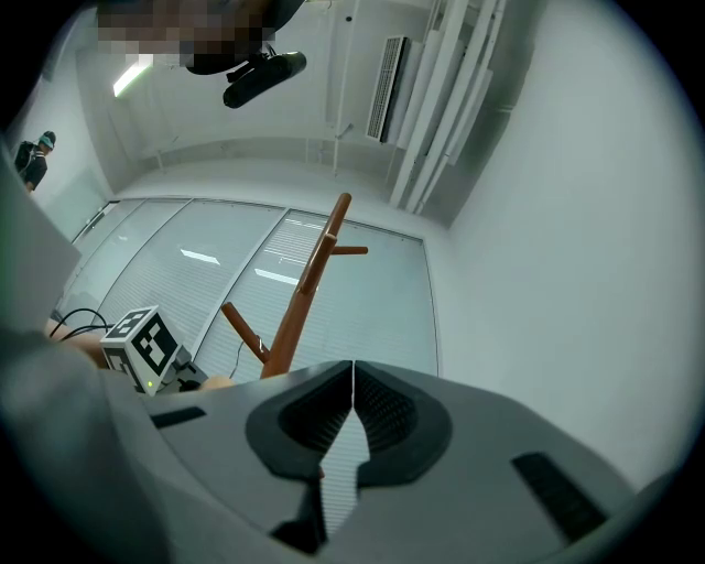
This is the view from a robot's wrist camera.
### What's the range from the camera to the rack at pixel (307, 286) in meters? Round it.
0.16 m.

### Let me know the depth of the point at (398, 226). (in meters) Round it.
1.14 m.

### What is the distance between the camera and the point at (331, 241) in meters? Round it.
0.15 m.

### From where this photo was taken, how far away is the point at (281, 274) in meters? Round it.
0.75 m.

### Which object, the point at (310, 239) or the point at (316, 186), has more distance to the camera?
The point at (316, 186).

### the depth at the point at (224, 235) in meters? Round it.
0.83 m.

